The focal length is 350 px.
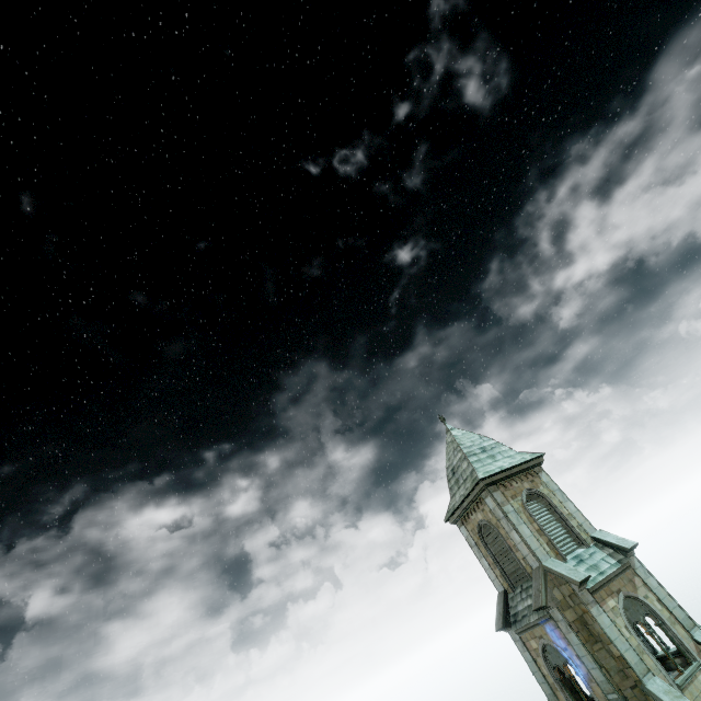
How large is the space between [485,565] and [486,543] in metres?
1.52

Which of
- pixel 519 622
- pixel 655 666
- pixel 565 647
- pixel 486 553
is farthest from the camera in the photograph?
pixel 486 553

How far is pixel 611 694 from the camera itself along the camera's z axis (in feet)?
49.2

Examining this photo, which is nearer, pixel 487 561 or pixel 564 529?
pixel 564 529

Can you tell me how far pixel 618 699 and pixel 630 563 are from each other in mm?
5968

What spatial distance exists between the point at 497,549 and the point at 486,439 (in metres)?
6.97

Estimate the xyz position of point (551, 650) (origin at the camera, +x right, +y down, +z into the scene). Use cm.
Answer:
(1012, 1508, 1764)

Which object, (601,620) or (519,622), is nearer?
(601,620)

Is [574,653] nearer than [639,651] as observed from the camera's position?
No

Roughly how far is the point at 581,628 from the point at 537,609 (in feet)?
6.11

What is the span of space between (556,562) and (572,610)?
2.00m

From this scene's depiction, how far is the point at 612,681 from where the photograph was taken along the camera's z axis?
49.4 feet

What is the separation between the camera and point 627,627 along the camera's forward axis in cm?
1602

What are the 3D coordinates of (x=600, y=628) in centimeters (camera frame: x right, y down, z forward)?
(1129, 1252, 1580)

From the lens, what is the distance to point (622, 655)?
49.4 ft

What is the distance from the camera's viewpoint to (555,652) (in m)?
17.4

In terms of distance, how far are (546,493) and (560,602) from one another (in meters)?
6.01

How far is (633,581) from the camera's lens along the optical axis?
17.7 m

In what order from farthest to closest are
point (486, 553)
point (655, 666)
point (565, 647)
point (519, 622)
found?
1. point (486, 553)
2. point (519, 622)
3. point (565, 647)
4. point (655, 666)

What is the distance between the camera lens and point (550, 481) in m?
22.3

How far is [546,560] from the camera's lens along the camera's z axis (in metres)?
18.5

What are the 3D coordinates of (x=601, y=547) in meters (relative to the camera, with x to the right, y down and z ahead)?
(13.83, 10.82, 19.28)

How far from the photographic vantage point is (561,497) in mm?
21531
